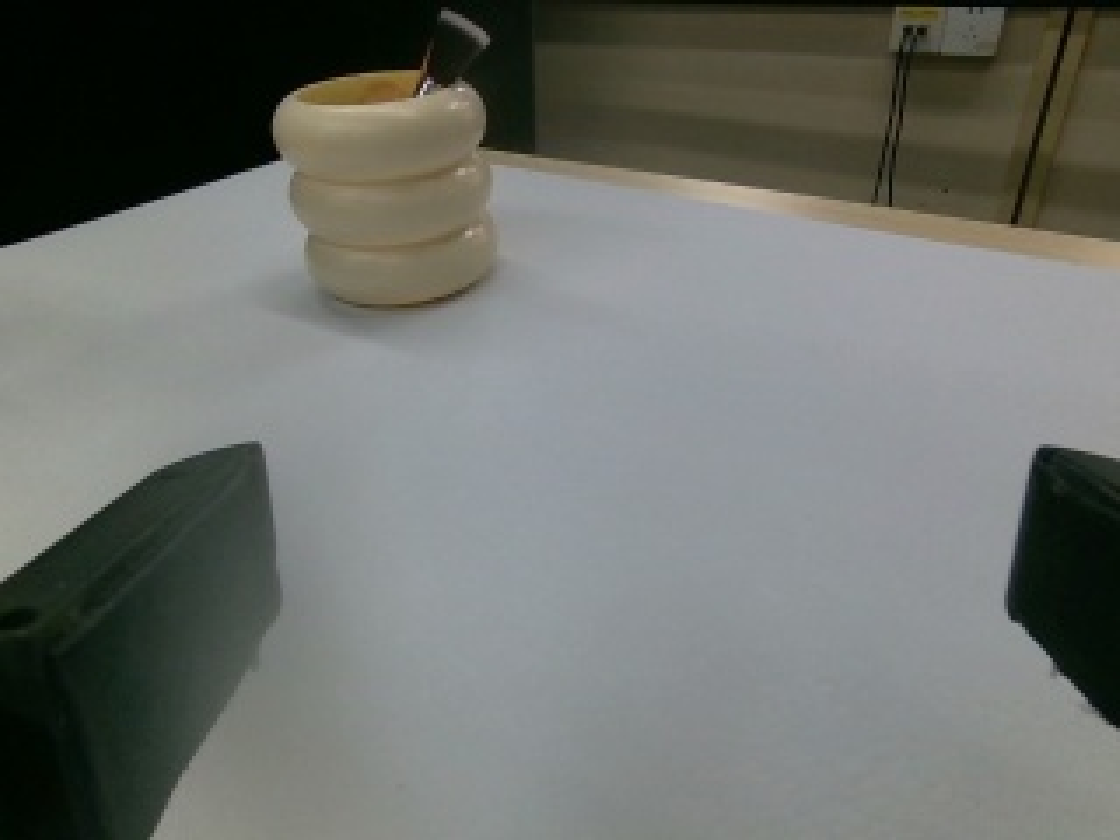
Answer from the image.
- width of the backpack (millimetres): not in frame
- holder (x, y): (379,183)
